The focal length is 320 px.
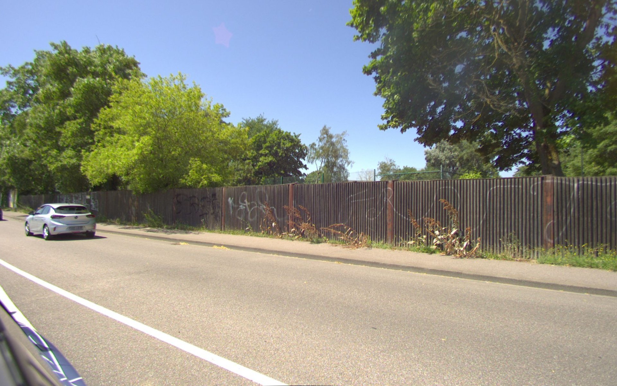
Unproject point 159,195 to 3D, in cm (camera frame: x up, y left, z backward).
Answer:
(-18, 810, -1800)

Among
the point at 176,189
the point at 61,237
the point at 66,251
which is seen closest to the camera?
the point at 66,251

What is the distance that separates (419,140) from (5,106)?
108 feet

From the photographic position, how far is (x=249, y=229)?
44.2ft

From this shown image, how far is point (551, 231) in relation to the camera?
7.72 meters

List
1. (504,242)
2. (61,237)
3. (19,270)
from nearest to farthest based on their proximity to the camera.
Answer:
(19,270) → (504,242) → (61,237)

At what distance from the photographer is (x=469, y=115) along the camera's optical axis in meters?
15.4

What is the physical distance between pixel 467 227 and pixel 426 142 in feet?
32.9

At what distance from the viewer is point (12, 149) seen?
84.1 ft

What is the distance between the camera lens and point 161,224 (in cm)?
1711

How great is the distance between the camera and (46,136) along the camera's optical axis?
2231 cm

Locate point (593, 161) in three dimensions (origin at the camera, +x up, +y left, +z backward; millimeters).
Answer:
(3225, -32190, -35588)

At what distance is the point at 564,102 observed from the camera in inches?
537

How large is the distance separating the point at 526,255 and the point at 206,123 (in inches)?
636

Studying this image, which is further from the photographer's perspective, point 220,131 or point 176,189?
point 220,131

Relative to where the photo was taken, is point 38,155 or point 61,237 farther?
point 38,155

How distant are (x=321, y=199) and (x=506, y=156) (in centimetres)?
1386

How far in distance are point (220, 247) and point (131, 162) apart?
6.53 meters

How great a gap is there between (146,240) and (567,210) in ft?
46.3

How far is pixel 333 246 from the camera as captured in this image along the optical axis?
33.4ft

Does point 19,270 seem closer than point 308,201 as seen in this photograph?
Yes

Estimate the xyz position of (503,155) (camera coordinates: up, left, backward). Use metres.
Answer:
(2.17, -12.14, -19.50)

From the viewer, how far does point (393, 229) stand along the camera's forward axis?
10.0m
